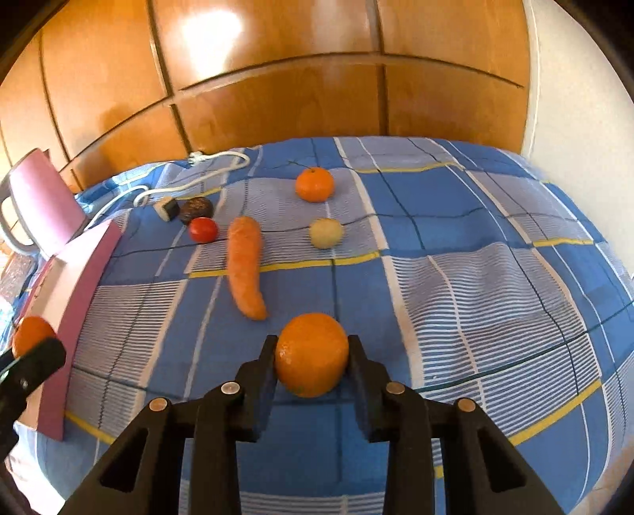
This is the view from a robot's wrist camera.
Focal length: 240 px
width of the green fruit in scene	0.028 metres
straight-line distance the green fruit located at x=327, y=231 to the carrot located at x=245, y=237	0.065 metres
